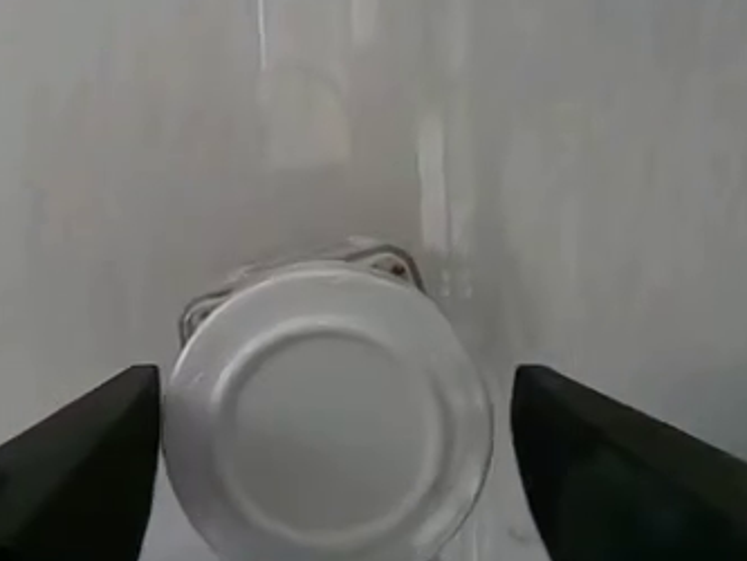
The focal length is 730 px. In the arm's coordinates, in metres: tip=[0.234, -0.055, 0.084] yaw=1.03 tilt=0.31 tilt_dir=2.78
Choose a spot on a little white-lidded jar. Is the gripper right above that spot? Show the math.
Little white-lidded jar: pixel (328, 422)
Spot straight below the gripper: (345, 402)
Offset right in the picture ≈ -0.003 m
Offset up in the picture ≈ -0.001 m
Picture right, in the arm's axes = (cos(yaw), sin(yaw)) = (cos(1.03), sin(1.03)) = (0.515, 0.857)
Picture up, in the arm's axes = (-sin(yaw), cos(yaw)) = (-0.857, 0.515)
Move = offset right * picture right + offset up * picture up = -0.003 * (0.515, 0.857) + (-0.001) * (-0.857, 0.515) = (-0.001, -0.003) m
New position = tip + move = (0.234, -0.055) + (-0.001, -0.003) = (0.233, -0.058) m
Distance to move = sqrt((-0.001)^2 + (-0.003)^2) = 0.003 m
Lined up (within 0.02 m)? 0.003 < 0.02, so yes
